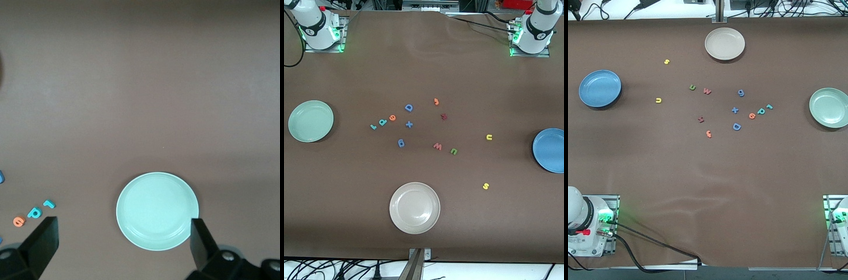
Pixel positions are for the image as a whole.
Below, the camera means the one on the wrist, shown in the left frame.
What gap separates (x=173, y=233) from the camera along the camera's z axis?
56.3cm

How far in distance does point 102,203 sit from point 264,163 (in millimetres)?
411

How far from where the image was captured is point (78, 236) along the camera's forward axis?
22.74 inches

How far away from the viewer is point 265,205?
1.819 feet

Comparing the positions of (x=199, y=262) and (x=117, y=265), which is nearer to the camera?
(x=199, y=262)

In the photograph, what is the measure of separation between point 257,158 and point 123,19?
45.8 cm

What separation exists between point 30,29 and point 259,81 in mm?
550

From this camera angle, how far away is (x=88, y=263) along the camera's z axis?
0.585 meters

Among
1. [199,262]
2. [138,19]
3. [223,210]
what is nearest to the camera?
[199,262]

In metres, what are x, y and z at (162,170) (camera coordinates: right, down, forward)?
(0.055, 0.073, 0.552)

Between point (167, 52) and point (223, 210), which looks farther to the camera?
point (223, 210)

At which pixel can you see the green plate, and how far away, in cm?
(157, 211), 56.1 cm

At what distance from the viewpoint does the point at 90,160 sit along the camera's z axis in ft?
1.821

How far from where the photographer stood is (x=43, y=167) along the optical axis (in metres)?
0.560

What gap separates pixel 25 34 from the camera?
1.727 ft

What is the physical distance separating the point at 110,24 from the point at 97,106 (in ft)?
0.627

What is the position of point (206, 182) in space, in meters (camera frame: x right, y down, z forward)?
(0.163, 0.105, 0.553)

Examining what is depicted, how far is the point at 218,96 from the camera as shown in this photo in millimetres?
530
